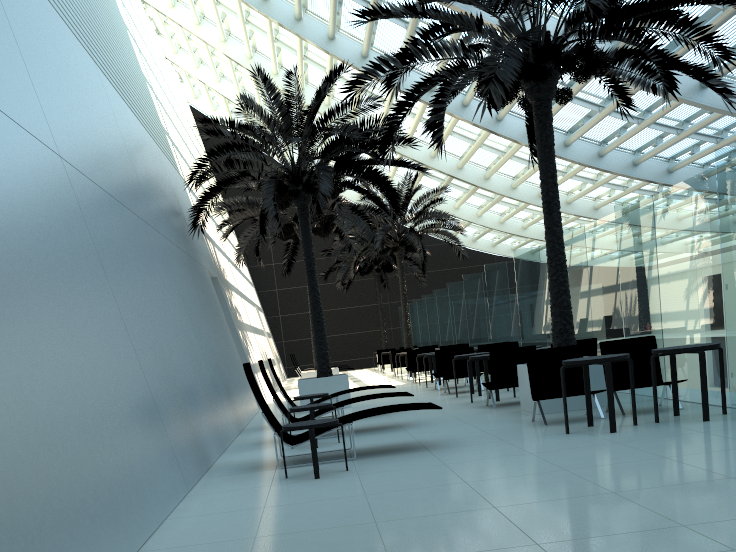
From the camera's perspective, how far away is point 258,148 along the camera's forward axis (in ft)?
56.1

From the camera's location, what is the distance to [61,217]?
288 inches

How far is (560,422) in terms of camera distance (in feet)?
33.9

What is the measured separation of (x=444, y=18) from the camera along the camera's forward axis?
12.1m

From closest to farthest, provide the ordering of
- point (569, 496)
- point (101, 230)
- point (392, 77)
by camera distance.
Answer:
1. point (569, 496)
2. point (101, 230)
3. point (392, 77)

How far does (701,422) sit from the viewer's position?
891cm

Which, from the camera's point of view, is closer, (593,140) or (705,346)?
(705,346)

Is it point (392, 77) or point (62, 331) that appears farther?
point (392, 77)

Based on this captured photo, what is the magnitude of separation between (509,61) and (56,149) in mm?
5256

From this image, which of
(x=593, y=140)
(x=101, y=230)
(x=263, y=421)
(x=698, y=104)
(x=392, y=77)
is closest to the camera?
(x=101, y=230)

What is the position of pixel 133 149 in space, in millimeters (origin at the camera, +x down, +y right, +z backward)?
(-1907, -3639, -14126)

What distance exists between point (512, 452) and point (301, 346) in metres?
34.1

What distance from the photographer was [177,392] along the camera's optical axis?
377 inches

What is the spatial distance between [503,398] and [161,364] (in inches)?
286

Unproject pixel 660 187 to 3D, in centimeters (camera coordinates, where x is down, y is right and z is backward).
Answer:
(-254, 877, -2762)

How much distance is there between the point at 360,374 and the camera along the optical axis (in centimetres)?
3494

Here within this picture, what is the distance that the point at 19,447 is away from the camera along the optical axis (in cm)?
430

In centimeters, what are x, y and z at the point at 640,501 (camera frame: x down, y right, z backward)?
(142, 175, -546)

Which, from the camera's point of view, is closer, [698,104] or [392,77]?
[392,77]

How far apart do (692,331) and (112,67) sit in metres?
10.4

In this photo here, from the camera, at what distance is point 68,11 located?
12663 millimetres

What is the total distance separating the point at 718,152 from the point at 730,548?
18.4ft

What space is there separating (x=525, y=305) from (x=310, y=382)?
175 inches
